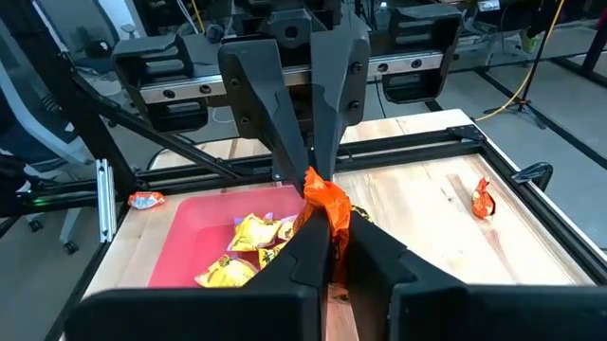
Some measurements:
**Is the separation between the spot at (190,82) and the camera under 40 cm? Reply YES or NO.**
YES

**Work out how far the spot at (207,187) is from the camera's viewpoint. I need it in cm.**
Estimated at 62.4 cm.

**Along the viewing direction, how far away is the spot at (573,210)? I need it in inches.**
I'd say 59.4 in.

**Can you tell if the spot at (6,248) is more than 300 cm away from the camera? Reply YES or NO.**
NO

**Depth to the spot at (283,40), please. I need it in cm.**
Roughly 16.5 cm.

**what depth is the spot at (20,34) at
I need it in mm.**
427 mm from the camera.

